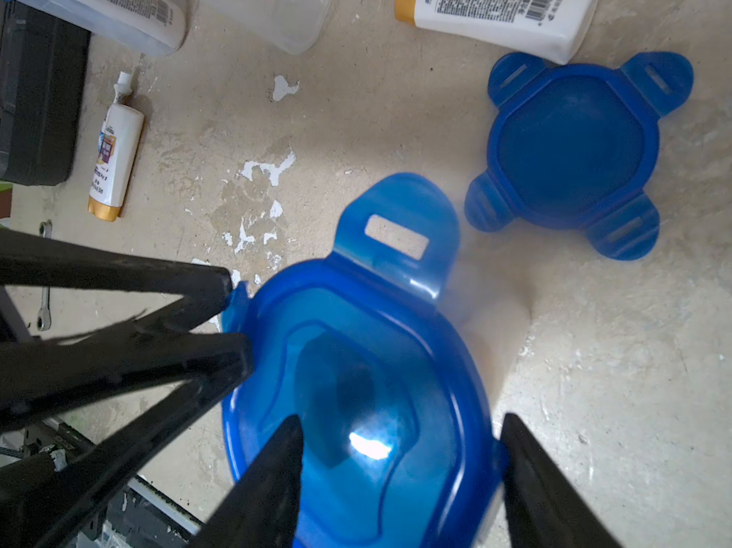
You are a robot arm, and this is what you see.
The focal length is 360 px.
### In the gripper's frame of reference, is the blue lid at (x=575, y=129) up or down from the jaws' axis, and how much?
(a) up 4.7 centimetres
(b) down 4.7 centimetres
(a)

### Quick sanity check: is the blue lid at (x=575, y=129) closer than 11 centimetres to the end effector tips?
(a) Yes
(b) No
(b)

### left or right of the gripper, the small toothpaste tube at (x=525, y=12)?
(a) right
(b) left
(a)

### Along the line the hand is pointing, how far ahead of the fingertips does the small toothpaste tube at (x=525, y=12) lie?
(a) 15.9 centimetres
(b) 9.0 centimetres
(a)

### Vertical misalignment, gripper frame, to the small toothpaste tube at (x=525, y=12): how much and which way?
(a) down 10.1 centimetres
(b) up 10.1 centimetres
(b)

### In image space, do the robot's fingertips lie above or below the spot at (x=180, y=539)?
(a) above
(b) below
(a)

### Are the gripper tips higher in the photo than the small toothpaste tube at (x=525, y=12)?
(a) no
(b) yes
(a)

